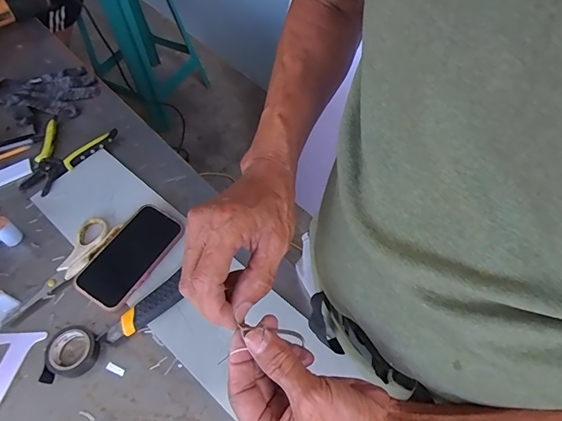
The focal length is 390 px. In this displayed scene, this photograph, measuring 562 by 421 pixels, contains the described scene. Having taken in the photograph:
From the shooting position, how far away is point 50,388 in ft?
1.552

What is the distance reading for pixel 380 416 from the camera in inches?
10.17

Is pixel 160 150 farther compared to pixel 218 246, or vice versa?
pixel 160 150

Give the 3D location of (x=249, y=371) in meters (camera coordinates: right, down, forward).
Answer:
(-0.023, 0.117, 0.286)

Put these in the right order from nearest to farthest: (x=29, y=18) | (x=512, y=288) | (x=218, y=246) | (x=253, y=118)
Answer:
(x=512, y=288) → (x=218, y=246) → (x=29, y=18) → (x=253, y=118)

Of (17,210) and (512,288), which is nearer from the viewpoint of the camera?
(512,288)

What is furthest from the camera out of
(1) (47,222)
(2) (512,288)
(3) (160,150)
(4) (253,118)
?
(4) (253,118)

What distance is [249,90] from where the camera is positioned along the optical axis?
6.221ft

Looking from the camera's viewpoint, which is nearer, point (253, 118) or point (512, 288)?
point (512, 288)

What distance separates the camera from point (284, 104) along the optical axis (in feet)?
1.145

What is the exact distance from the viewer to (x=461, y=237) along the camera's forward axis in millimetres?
243

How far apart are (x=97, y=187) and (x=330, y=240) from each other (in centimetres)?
45.9

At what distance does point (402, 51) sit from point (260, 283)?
0.176 metres

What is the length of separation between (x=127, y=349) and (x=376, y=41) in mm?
450

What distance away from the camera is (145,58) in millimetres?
1698

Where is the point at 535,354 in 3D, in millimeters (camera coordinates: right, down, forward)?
(153, 87, 237)

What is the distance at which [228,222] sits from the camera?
10.50 inches

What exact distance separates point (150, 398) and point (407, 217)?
1.227 ft

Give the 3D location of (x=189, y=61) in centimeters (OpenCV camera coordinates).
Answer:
(-40.4, -66.1, 175.0)

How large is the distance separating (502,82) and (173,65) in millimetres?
2097

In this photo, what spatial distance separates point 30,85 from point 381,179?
2.544 feet

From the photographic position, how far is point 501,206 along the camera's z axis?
0.744 feet

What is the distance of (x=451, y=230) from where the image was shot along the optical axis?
247 mm
